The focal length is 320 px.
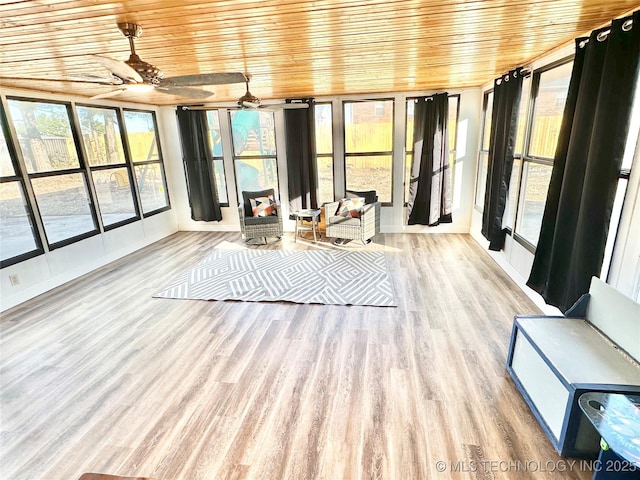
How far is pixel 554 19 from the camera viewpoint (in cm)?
218

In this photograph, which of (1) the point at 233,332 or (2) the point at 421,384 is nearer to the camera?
(2) the point at 421,384

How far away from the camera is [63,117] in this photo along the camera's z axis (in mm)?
4379

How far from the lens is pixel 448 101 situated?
5.30 meters

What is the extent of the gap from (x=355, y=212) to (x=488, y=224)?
1.93 metres

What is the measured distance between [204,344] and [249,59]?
8.52ft

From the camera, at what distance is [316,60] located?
120 inches

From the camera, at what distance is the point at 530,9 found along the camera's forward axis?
1972 mm

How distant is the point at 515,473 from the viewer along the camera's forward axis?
66.1 inches

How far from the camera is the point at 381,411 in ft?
6.84

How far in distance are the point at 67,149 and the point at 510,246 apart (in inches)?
235

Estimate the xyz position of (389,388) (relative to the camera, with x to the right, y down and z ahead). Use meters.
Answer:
(0.49, 1.05, 2.28)

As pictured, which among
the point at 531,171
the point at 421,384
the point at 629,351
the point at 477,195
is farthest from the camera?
the point at 477,195

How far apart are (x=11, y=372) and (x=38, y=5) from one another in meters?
2.64

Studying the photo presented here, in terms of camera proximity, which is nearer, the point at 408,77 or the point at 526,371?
the point at 526,371

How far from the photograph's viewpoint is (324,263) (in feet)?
15.2

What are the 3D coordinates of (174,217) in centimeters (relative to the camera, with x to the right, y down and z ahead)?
(-296, -46, 657)

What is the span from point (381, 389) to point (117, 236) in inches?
188

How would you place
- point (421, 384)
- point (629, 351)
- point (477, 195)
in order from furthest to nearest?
point (477, 195), point (421, 384), point (629, 351)

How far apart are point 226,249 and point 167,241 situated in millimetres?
1396

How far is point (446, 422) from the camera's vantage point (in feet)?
6.52

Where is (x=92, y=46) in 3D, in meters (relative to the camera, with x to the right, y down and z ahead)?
(-1.68, -1.43, 2.39)
